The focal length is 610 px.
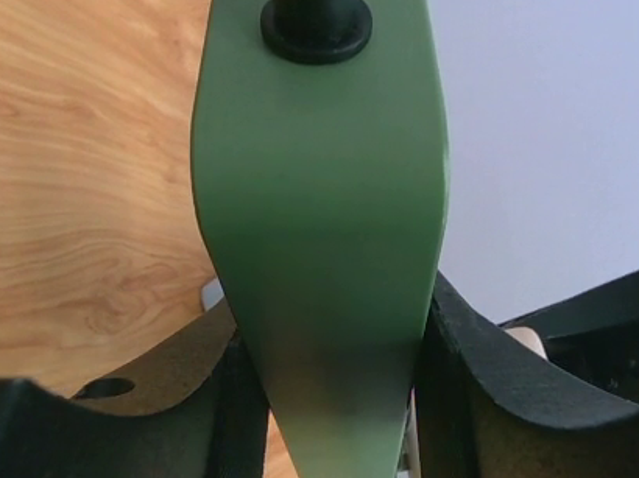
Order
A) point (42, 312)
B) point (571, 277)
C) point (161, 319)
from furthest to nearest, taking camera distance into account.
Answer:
point (571, 277) > point (161, 319) > point (42, 312)

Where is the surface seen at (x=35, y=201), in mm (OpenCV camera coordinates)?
(-111, -15, 242)

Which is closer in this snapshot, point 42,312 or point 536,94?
point 42,312

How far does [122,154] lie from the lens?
304 mm

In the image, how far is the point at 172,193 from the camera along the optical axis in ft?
1.137

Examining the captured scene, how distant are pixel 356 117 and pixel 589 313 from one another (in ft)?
0.748

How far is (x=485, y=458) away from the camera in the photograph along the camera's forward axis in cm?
6.7

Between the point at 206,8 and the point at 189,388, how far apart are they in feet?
1.337

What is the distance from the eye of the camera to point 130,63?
1.058 ft

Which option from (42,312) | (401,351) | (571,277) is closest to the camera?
(401,351)

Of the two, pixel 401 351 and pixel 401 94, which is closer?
pixel 401 94

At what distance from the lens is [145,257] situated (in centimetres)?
31.3

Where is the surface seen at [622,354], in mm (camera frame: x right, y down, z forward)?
(135, 51, 268)

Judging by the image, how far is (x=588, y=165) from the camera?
2.166 ft

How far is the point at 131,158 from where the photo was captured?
1.023 ft

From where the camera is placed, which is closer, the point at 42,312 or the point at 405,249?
the point at 405,249

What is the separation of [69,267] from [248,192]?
210mm

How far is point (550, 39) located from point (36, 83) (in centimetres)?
58.6

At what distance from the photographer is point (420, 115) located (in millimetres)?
71

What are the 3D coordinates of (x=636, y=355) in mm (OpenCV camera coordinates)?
(141, 52, 267)

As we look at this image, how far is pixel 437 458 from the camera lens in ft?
0.323

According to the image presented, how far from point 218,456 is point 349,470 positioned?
88 millimetres

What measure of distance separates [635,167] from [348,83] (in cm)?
67.3
